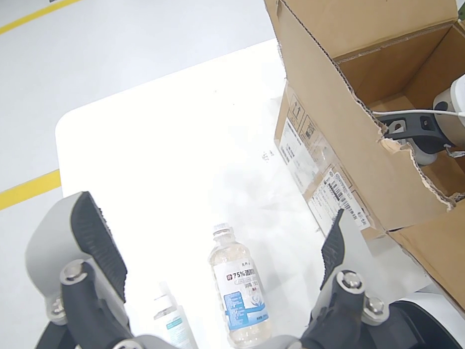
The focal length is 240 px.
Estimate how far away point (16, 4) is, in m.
1.87
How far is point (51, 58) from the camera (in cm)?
157.1
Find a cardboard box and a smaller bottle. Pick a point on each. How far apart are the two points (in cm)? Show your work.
Cardboard box: pixel (369, 32), depth ≈ 32.0 cm
Smaller bottle: pixel (172, 326), depth ≈ 35.1 cm
Offset across the image ≈ 51.1 cm
Depth offset = 35.1 − 32.0 = 3.1 cm
Straight-line distance = √(offset across the image² + depth offset²) = √(51.1² + 3.1²) = 51.2 cm
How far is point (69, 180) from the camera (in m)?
0.48
